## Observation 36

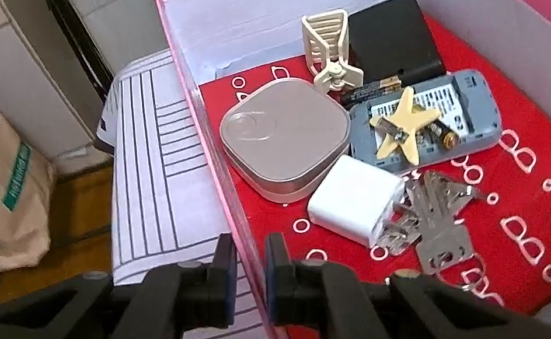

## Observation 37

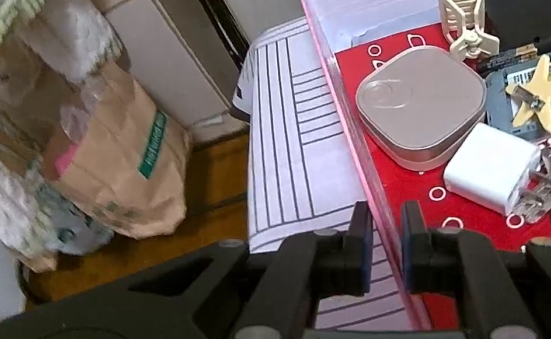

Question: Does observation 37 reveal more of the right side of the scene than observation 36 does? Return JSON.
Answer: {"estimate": "no"}

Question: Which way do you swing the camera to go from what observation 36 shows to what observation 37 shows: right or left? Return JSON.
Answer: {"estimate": "left"}

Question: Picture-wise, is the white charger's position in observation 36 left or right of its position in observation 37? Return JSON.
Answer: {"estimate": "left"}

